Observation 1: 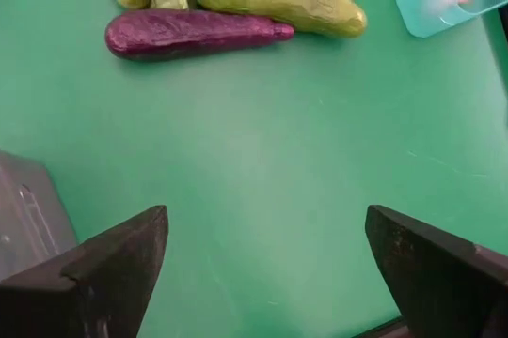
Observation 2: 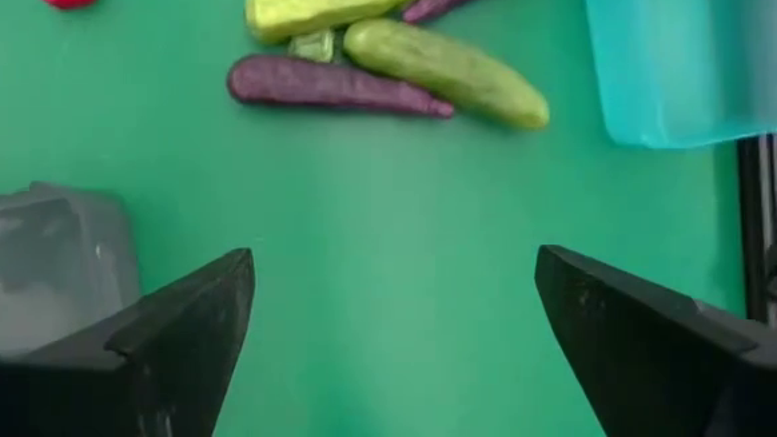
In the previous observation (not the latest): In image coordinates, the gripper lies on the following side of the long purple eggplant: right.
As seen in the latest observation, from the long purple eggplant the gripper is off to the right.
